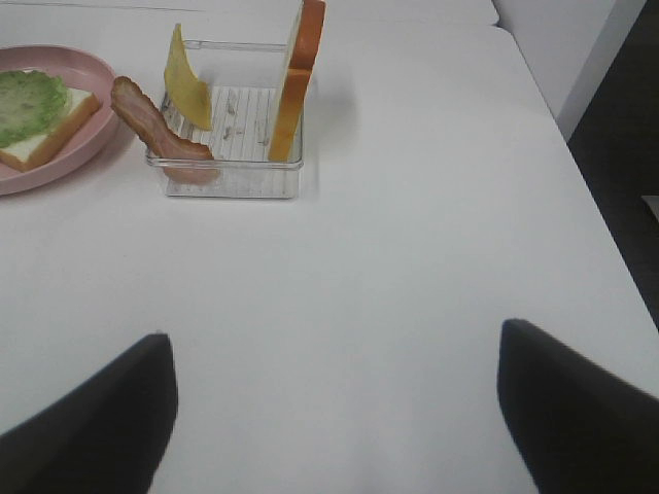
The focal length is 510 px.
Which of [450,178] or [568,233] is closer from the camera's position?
[568,233]

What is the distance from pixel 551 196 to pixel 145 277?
1.220ft

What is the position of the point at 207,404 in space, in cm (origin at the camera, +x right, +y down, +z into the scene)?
(-8.1, 11.8, 34.5)

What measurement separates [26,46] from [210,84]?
191 mm

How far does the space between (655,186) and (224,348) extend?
150.3cm

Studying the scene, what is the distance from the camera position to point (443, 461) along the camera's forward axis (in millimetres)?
330

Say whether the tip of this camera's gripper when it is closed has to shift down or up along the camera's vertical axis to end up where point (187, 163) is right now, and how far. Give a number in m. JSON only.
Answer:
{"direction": "up", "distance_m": 0.086}

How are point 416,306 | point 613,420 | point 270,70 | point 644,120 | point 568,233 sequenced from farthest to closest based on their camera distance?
point 644,120
point 270,70
point 568,233
point 416,306
point 613,420

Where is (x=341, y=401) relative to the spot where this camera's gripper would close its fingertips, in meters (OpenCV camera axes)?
(0.008, 0.087, 0.231)

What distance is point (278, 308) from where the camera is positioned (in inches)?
15.58

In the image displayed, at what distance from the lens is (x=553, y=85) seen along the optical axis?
584mm

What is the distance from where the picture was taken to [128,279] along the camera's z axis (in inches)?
15.97

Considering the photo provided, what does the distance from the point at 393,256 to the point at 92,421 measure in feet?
1.195

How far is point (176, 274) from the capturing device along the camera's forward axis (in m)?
0.411

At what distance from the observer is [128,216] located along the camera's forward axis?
448mm

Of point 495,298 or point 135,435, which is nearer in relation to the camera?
point 135,435

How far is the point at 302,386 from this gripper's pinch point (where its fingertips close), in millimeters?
249

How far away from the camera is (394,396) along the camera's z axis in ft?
1.166

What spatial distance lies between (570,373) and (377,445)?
0.880 feet

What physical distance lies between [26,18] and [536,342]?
2.403 ft

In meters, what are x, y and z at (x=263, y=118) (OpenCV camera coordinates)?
(-0.070, -0.115, 0.542)

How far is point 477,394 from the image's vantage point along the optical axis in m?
0.360

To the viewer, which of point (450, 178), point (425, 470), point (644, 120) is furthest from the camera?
point (644, 120)

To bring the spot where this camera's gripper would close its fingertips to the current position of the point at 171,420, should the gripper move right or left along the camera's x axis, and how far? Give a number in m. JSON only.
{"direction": "left", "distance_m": 0.035}

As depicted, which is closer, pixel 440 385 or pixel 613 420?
pixel 613 420

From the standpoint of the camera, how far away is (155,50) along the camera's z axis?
0.610 m

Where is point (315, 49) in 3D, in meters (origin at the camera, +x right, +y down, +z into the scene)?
(-0.011, -0.144, 0.415)
